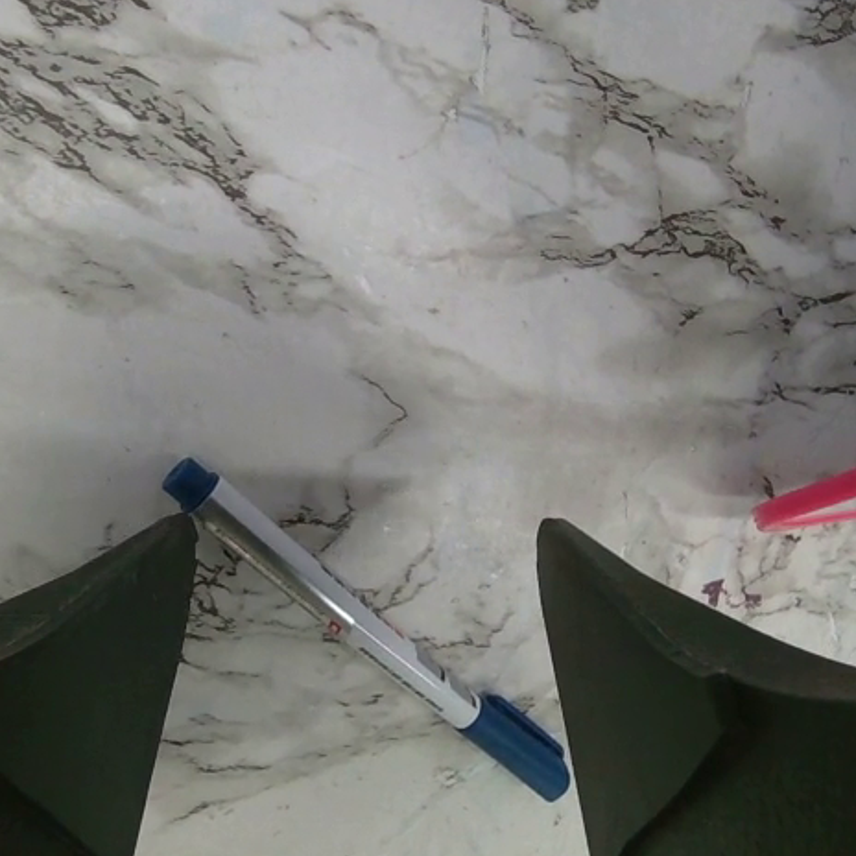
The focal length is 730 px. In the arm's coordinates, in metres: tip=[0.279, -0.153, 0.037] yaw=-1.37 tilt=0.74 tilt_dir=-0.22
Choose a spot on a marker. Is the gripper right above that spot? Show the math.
Marker: at (487, 720)
Spot straight below the gripper: (333, 502)
Offset right in the image ≈ 0.041 m
Offset up in the image ≈ -0.065 m
Image right, in the arm's axes = (cos(yaw), sin(yaw)) = (cos(-1.37), sin(-1.37)) = (0.199, -0.980)
Image up, in the arm's axes = (-sin(yaw), cos(yaw)) = (0.980, 0.199)
Move = offset right * image right + offset up * image up = 0.041 * (0.199, -0.980) + (-0.065) * (0.980, 0.199) = (-0.056, -0.053) m
Goal = tip + move = (0.279, -0.153) + (-0.056, -0.053) = (0.223, -0.206) m
Length of the move = sqrt((-0.056)^2 + (-0.053)^2) = 0.077 m
Lined up (within 0.02 m)? 0.077 >= 0.02, so no
